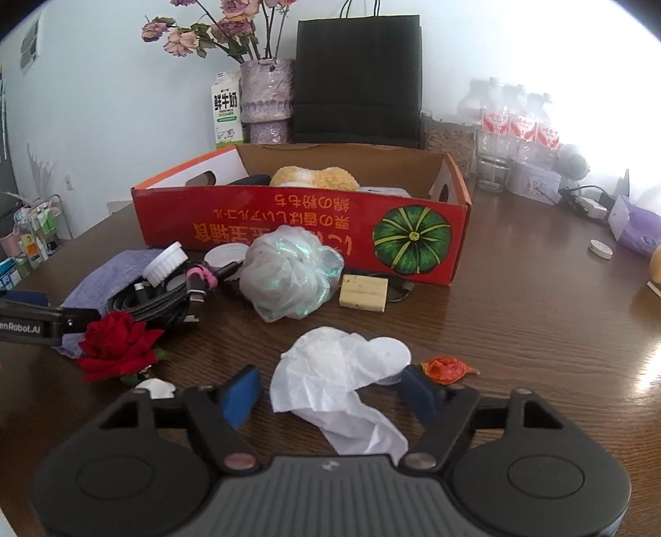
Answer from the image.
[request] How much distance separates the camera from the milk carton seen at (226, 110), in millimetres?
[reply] I'd estimate 603mm.
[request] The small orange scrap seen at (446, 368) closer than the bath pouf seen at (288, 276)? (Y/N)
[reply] Y
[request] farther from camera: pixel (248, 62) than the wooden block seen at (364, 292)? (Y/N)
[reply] Y
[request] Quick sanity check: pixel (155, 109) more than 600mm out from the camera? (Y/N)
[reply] Y
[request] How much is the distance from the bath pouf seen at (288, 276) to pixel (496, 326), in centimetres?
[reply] Roughly 15.3cm.
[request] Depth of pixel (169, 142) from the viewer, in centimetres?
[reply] Around 80.5cm.
